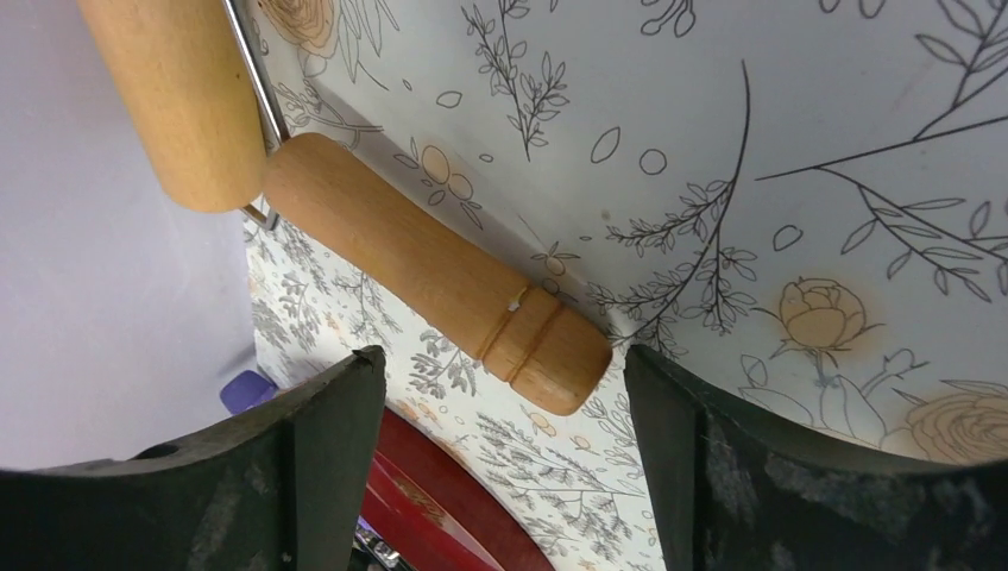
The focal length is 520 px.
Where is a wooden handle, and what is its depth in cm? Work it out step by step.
Location: (509, 324)
Edge pixels: (270, 157), (595, 386)
Apparent size = sqrt((595 - 270)^2 + (386 - 157)^2) = 398 px
Actual size ≈ 11.5 cm
Distance from the camera = focal length * actual size / apparent size = 520 * 11.5 / 398 = 15.0 cm
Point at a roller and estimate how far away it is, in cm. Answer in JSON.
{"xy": [165, 42], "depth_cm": 14.0}
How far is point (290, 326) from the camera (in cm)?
35.8
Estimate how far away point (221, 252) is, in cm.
31.1
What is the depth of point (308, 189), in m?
0.149
